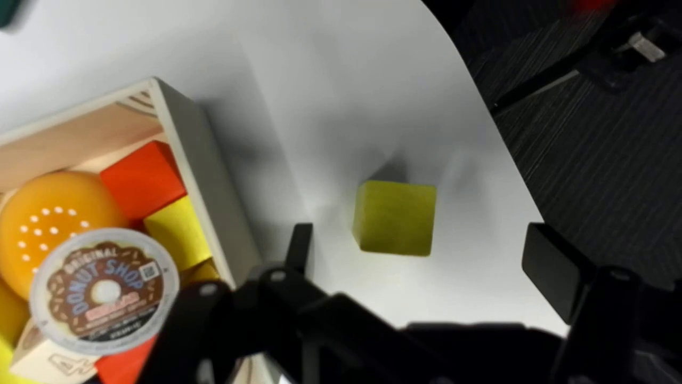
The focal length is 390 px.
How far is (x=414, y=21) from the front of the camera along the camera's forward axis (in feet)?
0.711

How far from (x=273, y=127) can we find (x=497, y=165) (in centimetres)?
12.7

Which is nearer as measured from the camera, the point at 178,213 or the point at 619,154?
the point at 178,213

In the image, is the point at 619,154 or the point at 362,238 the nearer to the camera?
the point at 362,238

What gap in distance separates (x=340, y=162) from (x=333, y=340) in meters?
0.140

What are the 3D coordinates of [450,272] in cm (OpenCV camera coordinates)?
(6.0, 4.4, 22.0)

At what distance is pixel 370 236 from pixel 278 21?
0.130 meters

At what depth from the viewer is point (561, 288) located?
0.132m

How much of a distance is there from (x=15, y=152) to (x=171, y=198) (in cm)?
6.1

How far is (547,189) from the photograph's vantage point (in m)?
1.042

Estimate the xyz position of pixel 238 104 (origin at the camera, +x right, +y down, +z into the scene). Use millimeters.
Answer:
(-58, -48, 214)

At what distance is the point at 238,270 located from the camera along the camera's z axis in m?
0.163

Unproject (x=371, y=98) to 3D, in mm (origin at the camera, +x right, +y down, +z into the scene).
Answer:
(15, -52, 216)

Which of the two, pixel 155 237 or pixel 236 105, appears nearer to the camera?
pixel 155 237

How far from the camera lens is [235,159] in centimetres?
21.4

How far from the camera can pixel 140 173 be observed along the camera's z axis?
189 millimetres

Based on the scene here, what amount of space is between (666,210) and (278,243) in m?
1.228

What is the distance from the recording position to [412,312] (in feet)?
0.719

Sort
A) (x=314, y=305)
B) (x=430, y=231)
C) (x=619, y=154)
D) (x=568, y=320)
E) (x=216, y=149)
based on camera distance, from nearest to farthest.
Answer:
(x=314, y=305) < (x=568, y=320) < (x=430, y=231) < (x=216, y=149) < (x=619, y=154)

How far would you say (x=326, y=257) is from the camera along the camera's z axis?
0.712ft

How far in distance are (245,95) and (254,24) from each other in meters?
0.039

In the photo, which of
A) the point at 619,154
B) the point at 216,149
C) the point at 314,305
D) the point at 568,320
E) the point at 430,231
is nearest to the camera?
the point at 314,305

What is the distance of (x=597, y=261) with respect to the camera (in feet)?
3.436
